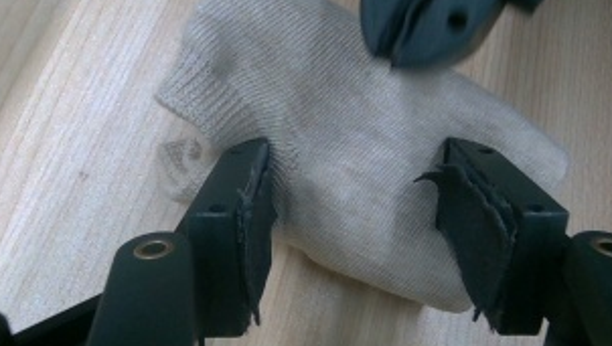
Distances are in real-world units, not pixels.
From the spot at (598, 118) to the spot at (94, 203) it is 15.8 cm.
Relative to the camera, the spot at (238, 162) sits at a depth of 8.4 cm.
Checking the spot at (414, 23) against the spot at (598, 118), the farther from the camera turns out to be the spot at (598, 118).
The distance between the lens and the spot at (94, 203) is 12.6 cm.
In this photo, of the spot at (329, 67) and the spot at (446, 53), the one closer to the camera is the spot at (446, 53).
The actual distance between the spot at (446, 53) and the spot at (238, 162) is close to 4.2 cm.
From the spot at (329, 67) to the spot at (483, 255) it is 4.6 cm.
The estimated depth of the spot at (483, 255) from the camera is 7.3 cm.
